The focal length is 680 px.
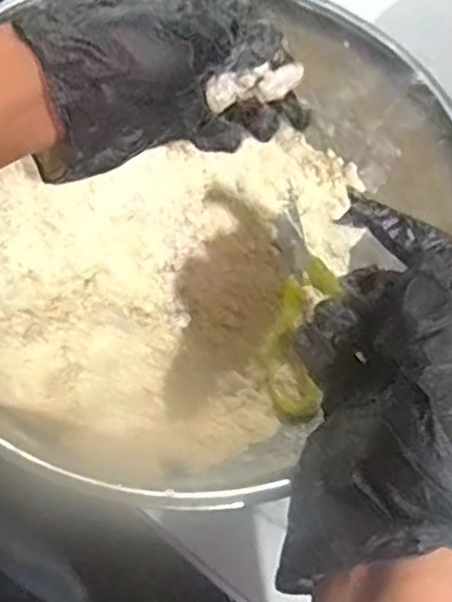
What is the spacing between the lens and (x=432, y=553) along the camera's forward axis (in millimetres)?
223

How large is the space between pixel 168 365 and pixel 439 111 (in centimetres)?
20.7

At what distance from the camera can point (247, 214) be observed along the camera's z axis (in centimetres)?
43.6

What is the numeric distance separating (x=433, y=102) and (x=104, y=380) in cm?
23.9

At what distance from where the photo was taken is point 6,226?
1.259 ft

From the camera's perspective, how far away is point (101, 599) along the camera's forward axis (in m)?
0.446

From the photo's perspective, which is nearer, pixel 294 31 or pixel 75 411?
pixel 75 411

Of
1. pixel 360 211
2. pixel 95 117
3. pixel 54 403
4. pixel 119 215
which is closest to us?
pixel 360 211

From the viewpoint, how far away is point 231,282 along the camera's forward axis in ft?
1.443

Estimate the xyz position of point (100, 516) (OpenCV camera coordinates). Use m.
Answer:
(-0.088, 0.151, 0.459)

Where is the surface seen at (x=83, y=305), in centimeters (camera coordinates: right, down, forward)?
(-8.3, 0.3, 38.8)

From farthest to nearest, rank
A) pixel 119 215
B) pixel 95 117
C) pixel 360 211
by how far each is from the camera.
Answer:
pixel 119 215 → pixel 95 117 → pixel 360 211

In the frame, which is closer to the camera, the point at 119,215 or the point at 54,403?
the point at 54,403

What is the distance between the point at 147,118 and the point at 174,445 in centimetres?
17.1

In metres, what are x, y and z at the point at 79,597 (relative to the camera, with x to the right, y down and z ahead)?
(-0.101, 0.205, 0.446)

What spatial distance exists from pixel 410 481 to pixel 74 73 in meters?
0.215

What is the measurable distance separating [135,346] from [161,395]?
3.4cm

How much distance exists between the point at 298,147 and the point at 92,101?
18.5 cm

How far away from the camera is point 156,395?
0.394m

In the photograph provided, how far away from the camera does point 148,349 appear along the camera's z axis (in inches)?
16.11

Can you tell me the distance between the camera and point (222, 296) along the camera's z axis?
1.441 feet

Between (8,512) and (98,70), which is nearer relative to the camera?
(98,70)

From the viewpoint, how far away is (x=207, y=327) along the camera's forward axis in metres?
0.437
